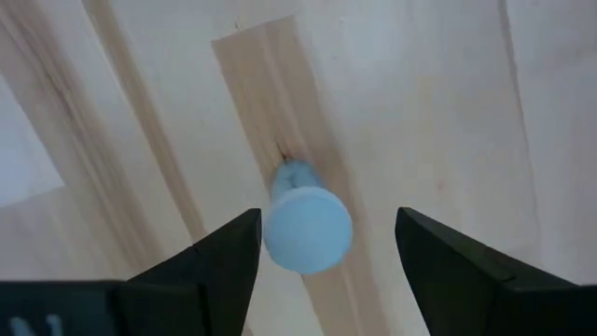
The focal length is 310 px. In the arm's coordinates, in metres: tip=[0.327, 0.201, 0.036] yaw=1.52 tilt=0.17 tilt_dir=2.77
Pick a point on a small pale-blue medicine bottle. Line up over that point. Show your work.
Small pale-blue medicine bottle: pixel (308, 229)
Where the gripper would land: (330, 222)
Error right in the picture ≈ -0.009 m
Error up in the picture ≈ 0.005 m, after correcting for the viewing angle (in raw pixels, the point is below the landing spot)
Picture right, in the arm's axes = (cos(yaw), sin(yaw)) = (cos(1.52), sin(1.52)) = (0.051, 0.999)
Picture up, in the arm's axes = (-sin(yaw), cos(yaw)) = (-0.999, 0.051)
Move = error right · picture right + error up · picture up = -0.009 · (0.051, 0.999) + 0.005 · (-0.999, 0.051) = (-0.005, -0.009) m
Target = tip + move = (0.327, 0.201) + (-0.005, -0.009) = (0.322, 0.192) m
Length of the move = √((-0.005)² + (-0.009)²) = 0.010 m
Lined up to begin with (within 0.02 m)? 0.010 < 0.02, so yes
